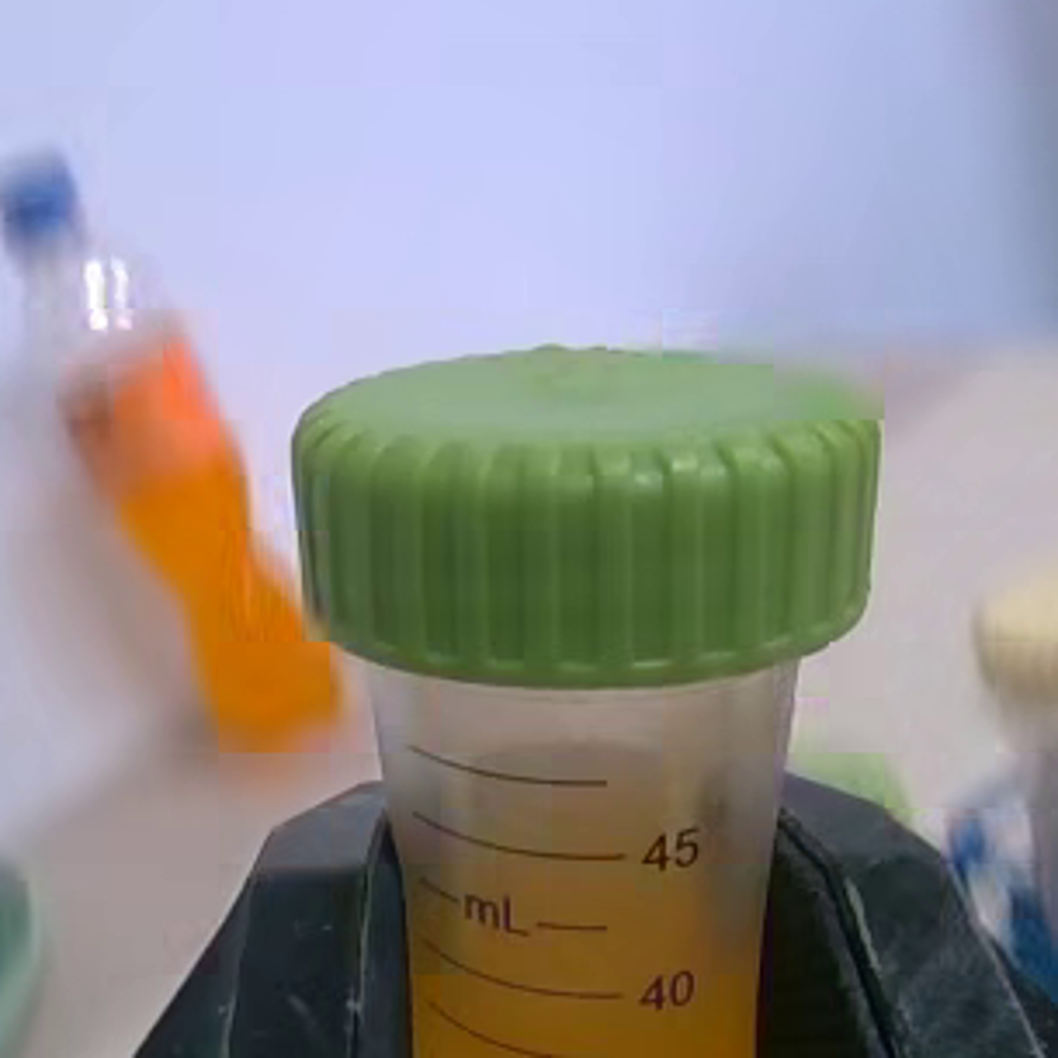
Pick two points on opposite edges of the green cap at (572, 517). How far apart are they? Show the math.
Real size ≈ 3.1 cm
Endpoints: (300, 505), (869, 532)
Apparent size = √((869 - 300)² + (532 - 505)²) = 570 px
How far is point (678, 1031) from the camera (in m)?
0.083
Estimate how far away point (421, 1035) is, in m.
0.091
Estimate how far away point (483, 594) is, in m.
0.069
